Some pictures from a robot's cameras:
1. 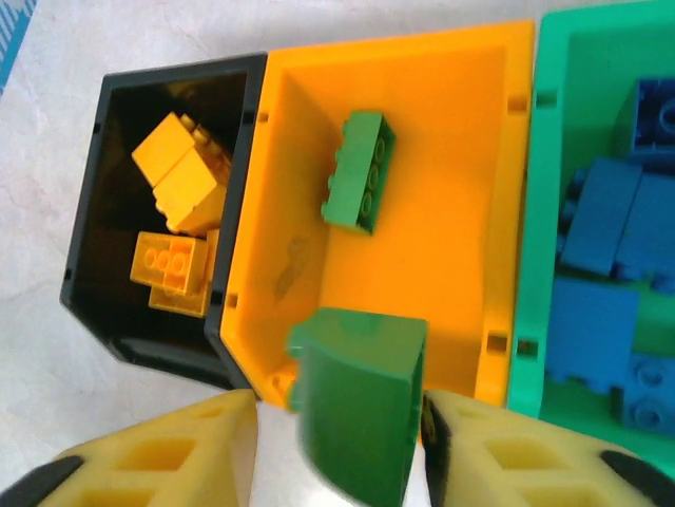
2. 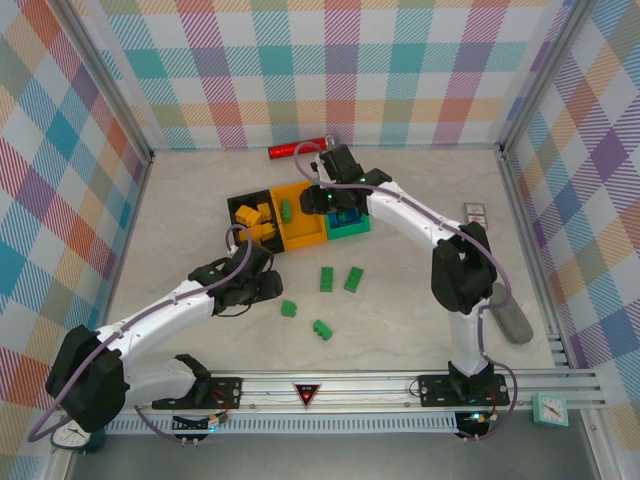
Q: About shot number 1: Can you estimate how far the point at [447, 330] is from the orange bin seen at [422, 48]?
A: Approximately 139 mm.
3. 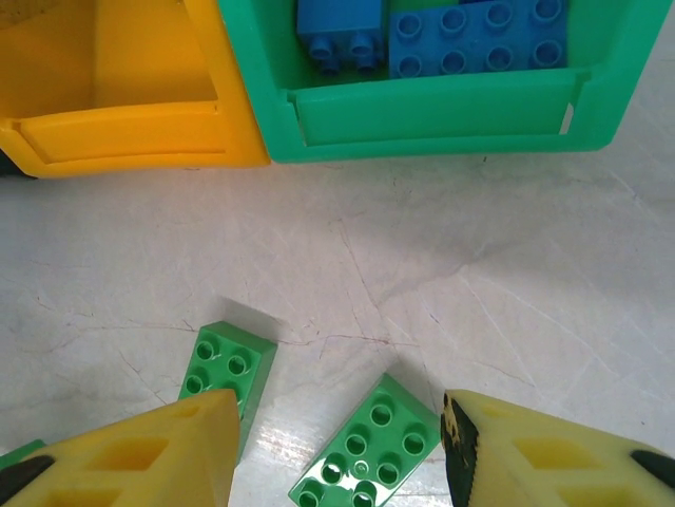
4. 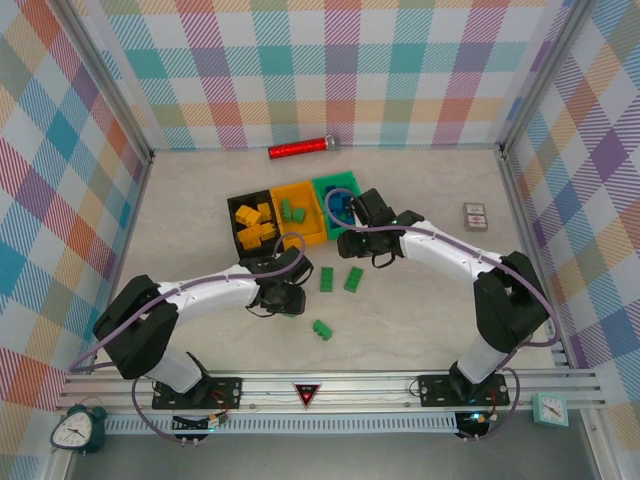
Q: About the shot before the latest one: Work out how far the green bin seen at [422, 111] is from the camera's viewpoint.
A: Approximately 141 mm.
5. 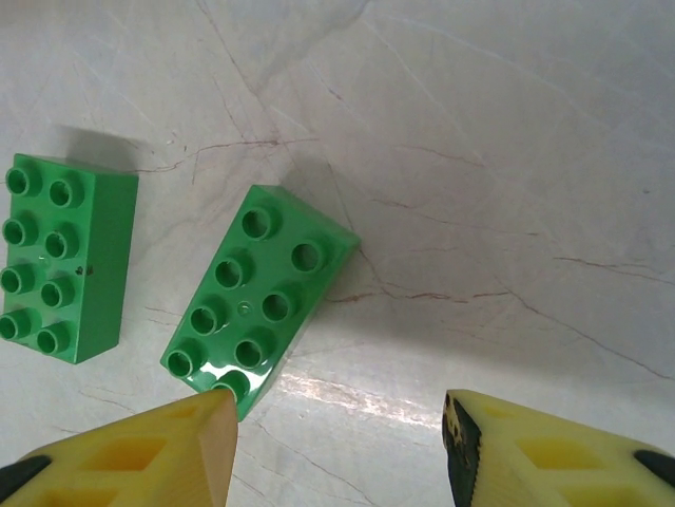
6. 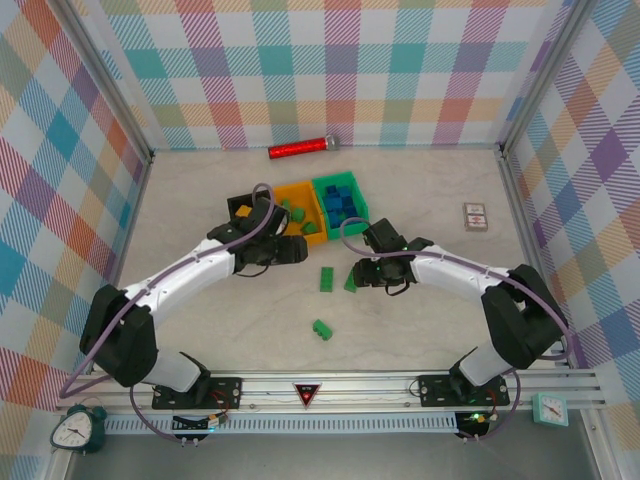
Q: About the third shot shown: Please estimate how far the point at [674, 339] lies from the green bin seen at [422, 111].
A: Approximately 130 mm.
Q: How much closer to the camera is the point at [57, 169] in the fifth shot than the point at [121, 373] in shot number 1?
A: 195 mm.
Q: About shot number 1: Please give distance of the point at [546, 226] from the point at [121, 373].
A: Approximately 315 mm.
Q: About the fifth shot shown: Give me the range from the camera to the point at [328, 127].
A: Approximately 124 mm.
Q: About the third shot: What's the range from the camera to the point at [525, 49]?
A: Approximately 149 mm.
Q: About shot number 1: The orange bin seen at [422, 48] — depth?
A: Approximately 172 mm.
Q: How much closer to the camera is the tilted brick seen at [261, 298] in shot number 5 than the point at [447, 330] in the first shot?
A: 110 mm.
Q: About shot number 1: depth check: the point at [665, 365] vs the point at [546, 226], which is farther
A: The point at [665, 365].
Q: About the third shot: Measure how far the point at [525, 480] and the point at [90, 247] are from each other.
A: Approximately 230 mm.
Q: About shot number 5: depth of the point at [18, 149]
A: Approximately 152 mm.
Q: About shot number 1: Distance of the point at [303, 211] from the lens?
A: Approximately 229 mm.
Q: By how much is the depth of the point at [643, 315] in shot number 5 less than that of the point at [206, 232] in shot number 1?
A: 152 mm.
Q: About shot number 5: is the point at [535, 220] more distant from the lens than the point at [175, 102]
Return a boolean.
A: False
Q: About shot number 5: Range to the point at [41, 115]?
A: Approximately 148 mm.
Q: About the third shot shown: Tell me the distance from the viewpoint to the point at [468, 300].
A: Approximately 175 mm.
